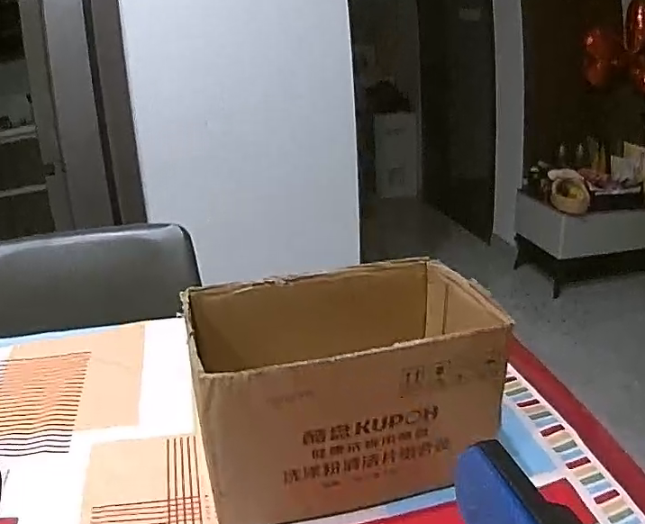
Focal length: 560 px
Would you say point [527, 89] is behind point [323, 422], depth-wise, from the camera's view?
Yes.
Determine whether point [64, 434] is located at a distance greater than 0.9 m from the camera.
No.
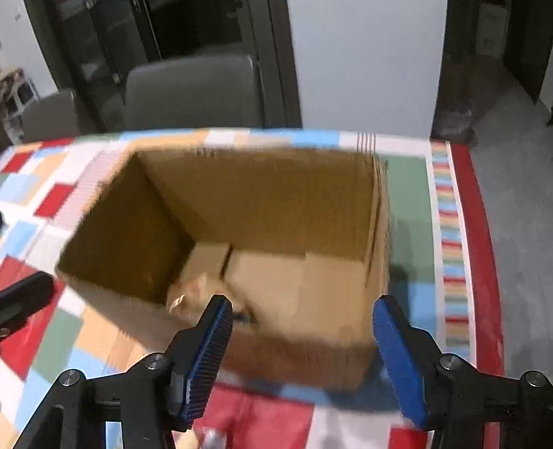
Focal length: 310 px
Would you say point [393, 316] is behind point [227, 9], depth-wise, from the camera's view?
No.
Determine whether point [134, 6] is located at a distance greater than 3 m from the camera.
No.
